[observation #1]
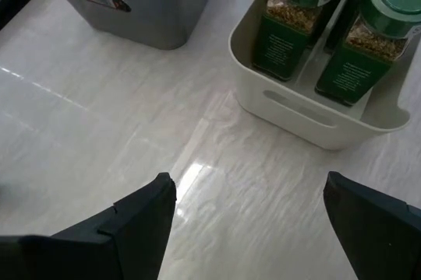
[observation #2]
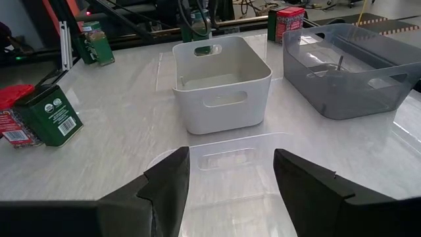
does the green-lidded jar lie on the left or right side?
left

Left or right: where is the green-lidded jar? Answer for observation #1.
right

